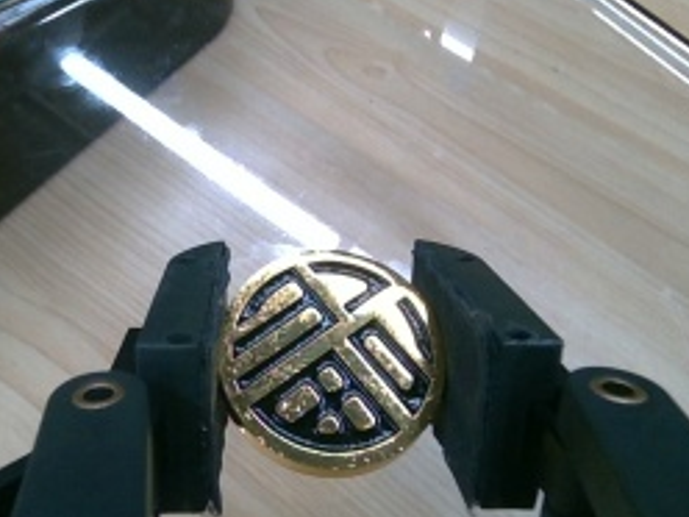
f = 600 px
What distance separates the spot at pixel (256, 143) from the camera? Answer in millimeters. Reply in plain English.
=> The spot at pixel (256, 143) is at a depth of 234 millimeters.
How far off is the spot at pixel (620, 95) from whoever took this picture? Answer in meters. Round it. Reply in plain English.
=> From where the picture was taken, the spot at pixel (620, 95) is about 0.27 meters away.
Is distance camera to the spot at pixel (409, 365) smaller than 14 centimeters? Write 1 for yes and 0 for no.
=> 1
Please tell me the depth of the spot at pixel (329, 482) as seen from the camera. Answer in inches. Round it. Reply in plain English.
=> In camera coordinates, the spot at pixel (329, 482) has a depth of 7 inches.
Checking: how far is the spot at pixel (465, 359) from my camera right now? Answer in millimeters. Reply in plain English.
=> The spot at pixel (465, 359) has a depth from the camera of 82 millimeters.
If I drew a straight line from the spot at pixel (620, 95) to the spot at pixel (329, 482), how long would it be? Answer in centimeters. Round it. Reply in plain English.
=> The straight-line distance between the spot at pixel (620, 95) and the spot at pixel (329, 482) is 20 centimeters.
